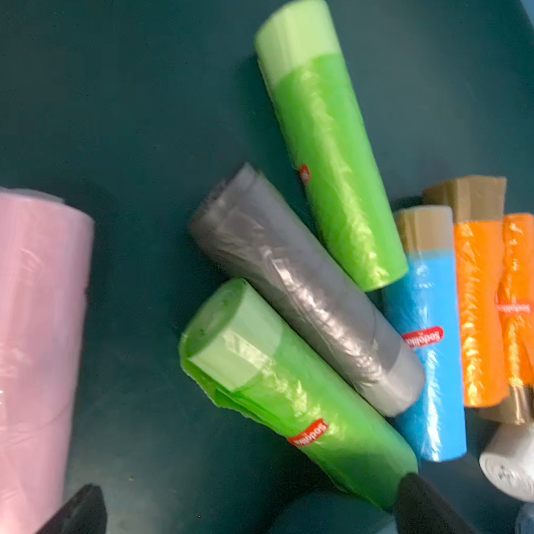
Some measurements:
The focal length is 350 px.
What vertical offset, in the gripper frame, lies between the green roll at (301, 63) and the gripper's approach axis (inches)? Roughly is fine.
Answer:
Estimate: 4in up.
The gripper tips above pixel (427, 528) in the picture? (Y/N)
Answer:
Y.
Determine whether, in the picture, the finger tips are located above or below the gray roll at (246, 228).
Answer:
In the picture, the finger tips are below the gray roll at (246, 228).
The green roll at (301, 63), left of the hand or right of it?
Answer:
right
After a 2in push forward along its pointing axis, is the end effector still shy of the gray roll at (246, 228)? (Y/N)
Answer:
Y
